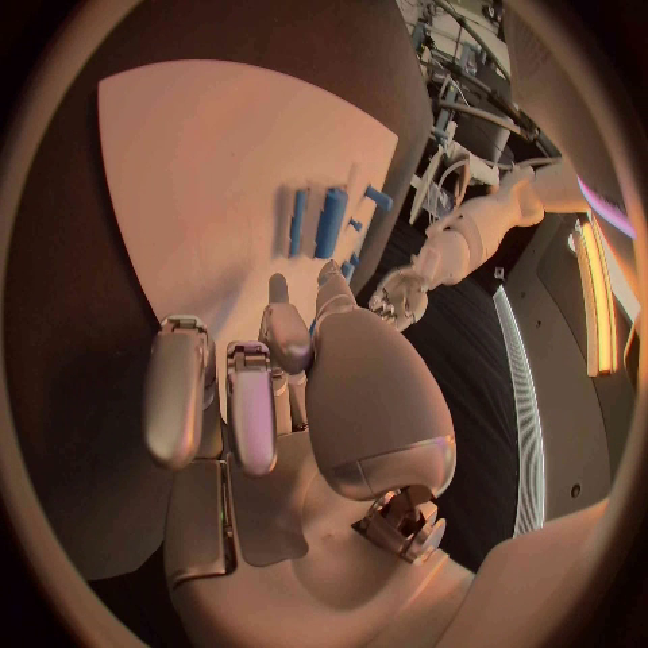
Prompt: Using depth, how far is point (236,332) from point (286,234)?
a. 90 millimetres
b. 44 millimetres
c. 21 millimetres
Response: a. 90 millimetres

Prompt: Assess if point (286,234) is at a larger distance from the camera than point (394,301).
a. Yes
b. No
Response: b. No

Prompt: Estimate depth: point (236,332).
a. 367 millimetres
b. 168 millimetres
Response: b. 168 millimetres

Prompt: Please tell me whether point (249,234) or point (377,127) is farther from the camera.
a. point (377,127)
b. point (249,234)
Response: a. point (377,127)

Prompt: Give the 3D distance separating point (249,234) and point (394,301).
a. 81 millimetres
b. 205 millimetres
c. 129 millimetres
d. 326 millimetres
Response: d. 326 millimetres

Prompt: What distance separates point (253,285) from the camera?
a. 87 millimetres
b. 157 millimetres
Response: b. 157 millimetres

